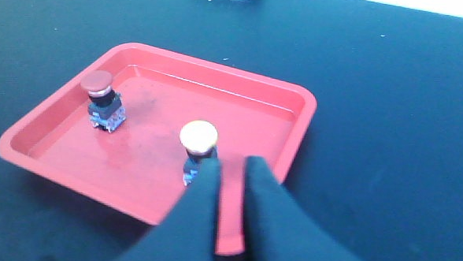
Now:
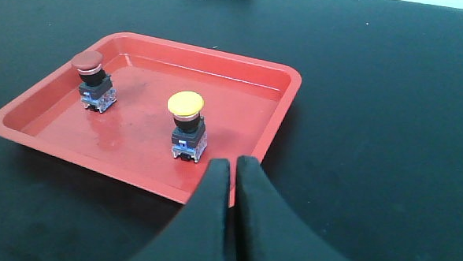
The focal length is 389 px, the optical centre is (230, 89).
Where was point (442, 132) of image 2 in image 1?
[460, 164]
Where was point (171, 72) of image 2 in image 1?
[181, 87]
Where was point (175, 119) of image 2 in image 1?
[188, 152]
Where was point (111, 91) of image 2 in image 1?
[120, 110]
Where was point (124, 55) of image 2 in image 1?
[132, 66]
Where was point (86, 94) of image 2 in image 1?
[95, 114]
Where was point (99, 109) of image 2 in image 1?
[108, 129]
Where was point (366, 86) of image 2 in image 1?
[382, 108]
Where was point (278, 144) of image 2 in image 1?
[291, 173]
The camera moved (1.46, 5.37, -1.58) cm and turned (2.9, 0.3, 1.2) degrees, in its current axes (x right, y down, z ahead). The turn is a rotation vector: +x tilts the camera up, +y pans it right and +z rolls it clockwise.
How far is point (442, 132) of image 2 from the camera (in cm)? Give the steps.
Same point in image 1: (460, 164)
Lens distortion: small
Without the rotation = (460, 164) rotated by (-2.9, -0.3, -1.2) degrees = (461, 179)
Shift in y = 179 - 132 = 47 px
Pixels from centre = 179 - 89 = 90 px
Depth = (focal length × move down - pixels from centre × move ahead) / shift = (389 × 5.37 - 90 × (-1.58)) / 47 = (2088.93 - (-142.2)) / 47 = 2231.13 / 47 = 47.5 cm
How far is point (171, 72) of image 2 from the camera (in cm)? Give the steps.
Same point in image 1: (181, 87)
Lens distortion: small
Without the rotation = (181, 87) rotated by (-2.9, -0.3, -1.2) degrees = (179, 108)
Shift in y = 108 - 72 = 36 px
Pixels from centre = 108 - 89 = 19 px
Depth = (focal length × move down - pixels from centre × move ahead) / shift = (389 × 5.37 - 19 × (-1.58)) / 36 = (2088.93 - (-30.02)) / 36 = 2118.95 / 36 = 58.9 cm
